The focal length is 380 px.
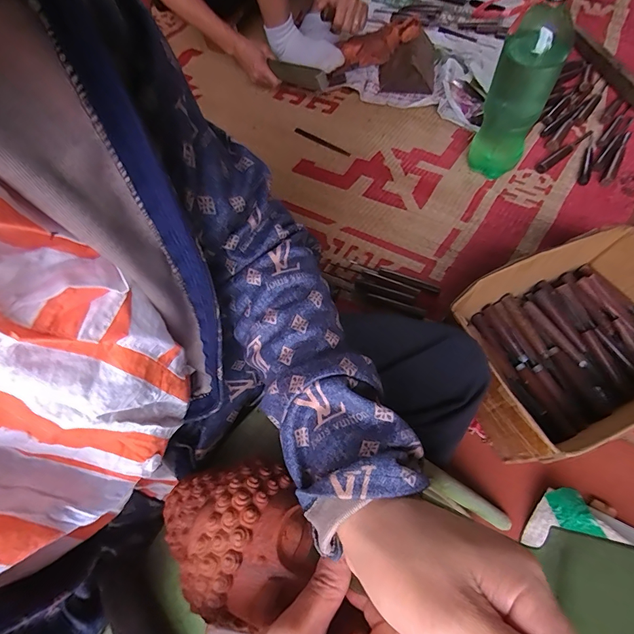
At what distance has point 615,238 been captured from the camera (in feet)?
1.78

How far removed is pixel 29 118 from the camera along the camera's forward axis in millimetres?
145

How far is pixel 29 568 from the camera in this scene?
0.22 meters

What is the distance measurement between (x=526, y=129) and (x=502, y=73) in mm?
109

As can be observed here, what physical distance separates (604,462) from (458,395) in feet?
1.14

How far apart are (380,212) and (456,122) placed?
30.5 cm

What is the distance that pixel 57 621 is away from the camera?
12.21 inches

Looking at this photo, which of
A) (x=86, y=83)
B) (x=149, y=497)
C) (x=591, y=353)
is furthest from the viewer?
(x=591, y=353)

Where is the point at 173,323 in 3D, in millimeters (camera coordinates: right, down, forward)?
(-85, 4, 231)

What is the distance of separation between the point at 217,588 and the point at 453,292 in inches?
22.59

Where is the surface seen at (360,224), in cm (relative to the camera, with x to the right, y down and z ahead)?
(9.3, -19.3, 78.1)

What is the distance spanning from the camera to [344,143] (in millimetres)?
866

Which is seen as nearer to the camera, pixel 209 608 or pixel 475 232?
pixel 209 608

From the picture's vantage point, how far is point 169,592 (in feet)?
1.03

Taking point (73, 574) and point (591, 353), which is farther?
point (591, 353)

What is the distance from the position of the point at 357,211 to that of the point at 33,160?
27.40 inches

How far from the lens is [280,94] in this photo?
936 millimetres

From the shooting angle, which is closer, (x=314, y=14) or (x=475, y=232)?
(x=475, y=232)

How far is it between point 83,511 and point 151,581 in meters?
0.15

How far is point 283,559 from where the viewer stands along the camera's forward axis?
0.23m

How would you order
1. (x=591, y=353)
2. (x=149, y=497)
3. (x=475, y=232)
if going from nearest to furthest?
(x=149, y=497)
(x=591, y=353)
(x=475, y=232)

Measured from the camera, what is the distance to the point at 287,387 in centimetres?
21.4

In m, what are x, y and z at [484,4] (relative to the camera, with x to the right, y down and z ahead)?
(0.423, -0.785, 0.938)
